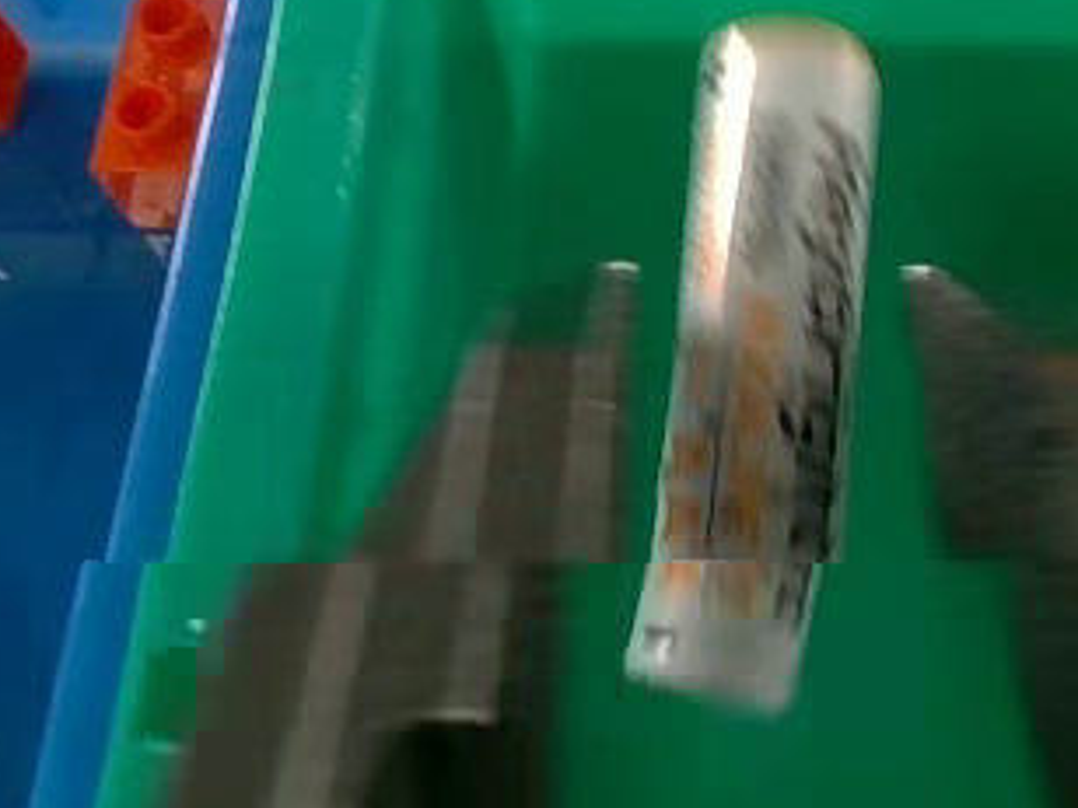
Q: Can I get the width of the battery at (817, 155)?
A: 0.015 meters
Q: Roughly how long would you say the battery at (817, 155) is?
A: 0.058 meters
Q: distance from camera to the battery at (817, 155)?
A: 0.120 meters
